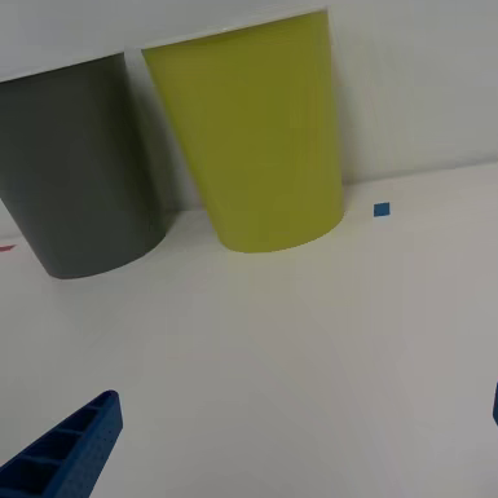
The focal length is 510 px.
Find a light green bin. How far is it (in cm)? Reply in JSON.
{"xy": [259, 135], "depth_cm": 48.8}
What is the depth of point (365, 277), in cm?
47.3
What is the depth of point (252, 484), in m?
0.29
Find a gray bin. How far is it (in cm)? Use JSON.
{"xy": [76, 168], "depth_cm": 53.4}
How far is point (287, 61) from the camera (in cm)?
46.3
